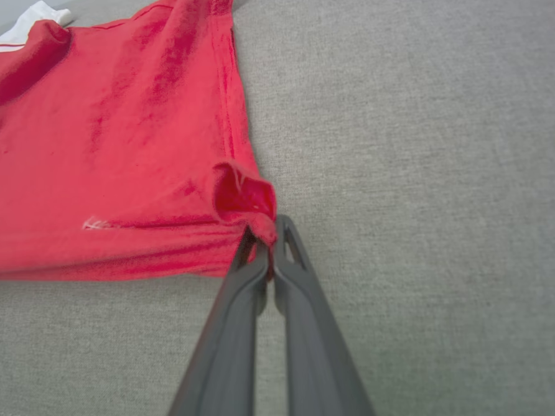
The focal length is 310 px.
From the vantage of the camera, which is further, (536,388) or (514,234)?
(514,234)

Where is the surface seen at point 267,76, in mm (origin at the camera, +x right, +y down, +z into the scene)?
(-6, -88, 202)

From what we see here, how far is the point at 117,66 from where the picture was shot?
0.766 feet

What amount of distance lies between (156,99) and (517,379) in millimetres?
245

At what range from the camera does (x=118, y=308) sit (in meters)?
0.15

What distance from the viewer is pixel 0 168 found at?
0.692ft

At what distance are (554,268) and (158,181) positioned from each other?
0.20 metres

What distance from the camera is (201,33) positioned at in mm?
232

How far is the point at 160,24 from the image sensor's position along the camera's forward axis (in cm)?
25.1

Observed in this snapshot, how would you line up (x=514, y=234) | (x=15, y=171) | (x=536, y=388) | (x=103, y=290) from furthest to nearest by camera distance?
1. (x=15, y=171)
2. (x=103, y=290)
3. (x=514, y=234)
4. (x=536, y=388)

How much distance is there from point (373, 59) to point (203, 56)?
0.395 feet

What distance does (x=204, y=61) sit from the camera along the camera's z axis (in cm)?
21.9

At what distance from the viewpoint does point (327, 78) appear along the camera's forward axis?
19.2 cm

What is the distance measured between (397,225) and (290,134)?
0.254ft

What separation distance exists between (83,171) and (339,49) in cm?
18.8

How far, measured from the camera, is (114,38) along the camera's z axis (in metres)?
0.27

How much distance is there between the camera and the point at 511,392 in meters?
0.11

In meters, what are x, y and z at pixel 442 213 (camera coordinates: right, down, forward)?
(0.078, 0.003, 0.145)

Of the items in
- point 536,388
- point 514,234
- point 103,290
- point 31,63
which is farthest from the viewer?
point 31,63

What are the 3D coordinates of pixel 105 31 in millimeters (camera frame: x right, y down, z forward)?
(-162, -167, 275)

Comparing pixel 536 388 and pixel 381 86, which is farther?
pixel 381 86

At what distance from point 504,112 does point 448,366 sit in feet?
0.43

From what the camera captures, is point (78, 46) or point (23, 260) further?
point (78, 46)
